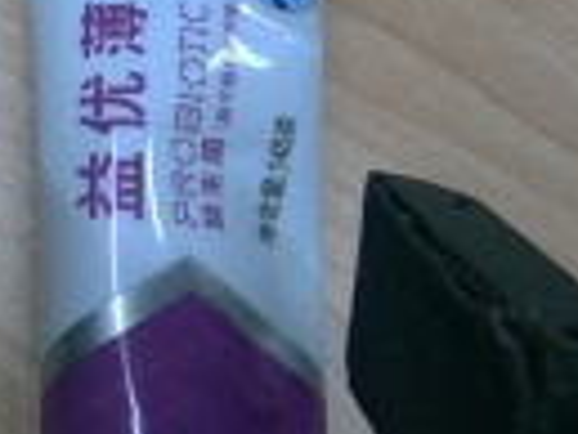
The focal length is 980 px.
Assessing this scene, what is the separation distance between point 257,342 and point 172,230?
0.053ft

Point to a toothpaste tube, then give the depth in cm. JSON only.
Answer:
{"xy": [185, 208], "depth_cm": 11.5}

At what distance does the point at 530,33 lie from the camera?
0.15 m

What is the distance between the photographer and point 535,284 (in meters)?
0.08

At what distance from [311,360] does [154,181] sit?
0.03 meters

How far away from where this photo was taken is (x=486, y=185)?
0.15 metres

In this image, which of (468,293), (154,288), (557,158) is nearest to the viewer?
(468,293)

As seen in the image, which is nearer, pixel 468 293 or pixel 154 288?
pixel 468 293

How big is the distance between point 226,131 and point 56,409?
3.9 cm

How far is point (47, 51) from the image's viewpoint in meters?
0.12

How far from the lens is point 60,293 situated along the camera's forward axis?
4.28 inches

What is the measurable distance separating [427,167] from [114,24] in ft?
0.17

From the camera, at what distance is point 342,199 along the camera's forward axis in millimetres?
139

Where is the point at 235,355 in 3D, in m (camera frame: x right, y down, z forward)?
(-0.006, 0.016, 0.112)

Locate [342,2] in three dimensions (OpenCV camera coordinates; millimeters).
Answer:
(7, -31, 145)

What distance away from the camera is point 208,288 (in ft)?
0.37

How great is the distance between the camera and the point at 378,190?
0.317ft

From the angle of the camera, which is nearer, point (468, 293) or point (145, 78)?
point (468, 293)
